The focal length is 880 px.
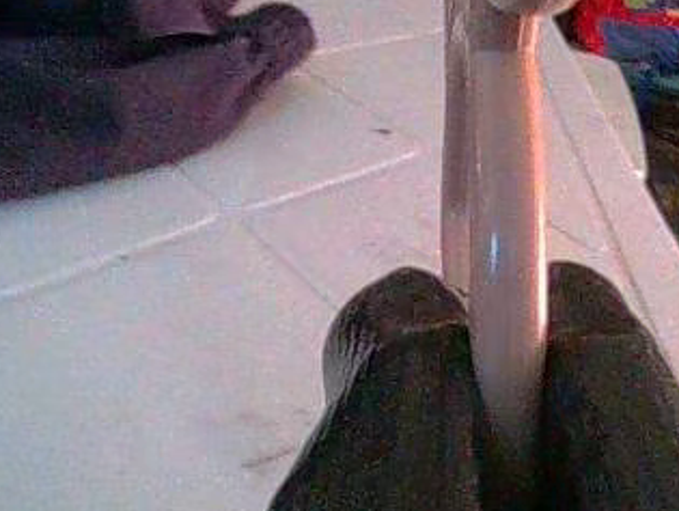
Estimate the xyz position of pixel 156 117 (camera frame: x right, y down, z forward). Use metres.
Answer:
(-0.062, -0.047, 0.305)

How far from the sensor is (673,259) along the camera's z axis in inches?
11.65

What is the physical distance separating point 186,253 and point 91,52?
95mm

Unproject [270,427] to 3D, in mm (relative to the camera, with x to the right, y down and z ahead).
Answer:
(-15, 38, 196)

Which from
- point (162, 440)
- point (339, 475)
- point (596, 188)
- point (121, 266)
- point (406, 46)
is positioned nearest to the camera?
point (339, 475)

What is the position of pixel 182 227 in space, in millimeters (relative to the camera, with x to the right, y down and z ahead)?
(-47, -9, 271)

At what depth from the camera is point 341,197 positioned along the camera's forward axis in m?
0.301

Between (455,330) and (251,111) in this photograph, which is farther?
(251,111)

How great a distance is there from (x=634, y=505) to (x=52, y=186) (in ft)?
0.826

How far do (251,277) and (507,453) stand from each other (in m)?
0.185

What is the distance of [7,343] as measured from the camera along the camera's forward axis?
0.703ft

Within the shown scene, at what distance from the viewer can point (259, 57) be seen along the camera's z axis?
0.349m

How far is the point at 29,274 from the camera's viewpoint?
0.787 feet

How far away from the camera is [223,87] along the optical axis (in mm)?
332

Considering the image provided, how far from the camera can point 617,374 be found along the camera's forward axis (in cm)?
6.8

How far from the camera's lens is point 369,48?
0.457 m

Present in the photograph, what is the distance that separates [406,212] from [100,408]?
132mm

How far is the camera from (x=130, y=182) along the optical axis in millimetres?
295

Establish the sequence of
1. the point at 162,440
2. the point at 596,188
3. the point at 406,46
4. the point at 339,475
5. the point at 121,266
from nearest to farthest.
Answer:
the point at 339,475, the point at 162,440, the point at 121,266, the point at 596,188, the point at 406,46

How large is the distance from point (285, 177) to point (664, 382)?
0.246 meters

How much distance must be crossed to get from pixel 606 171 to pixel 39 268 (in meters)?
0.223

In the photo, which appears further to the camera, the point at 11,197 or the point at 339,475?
the point at 11,197

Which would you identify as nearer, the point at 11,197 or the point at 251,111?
the point at 11,197
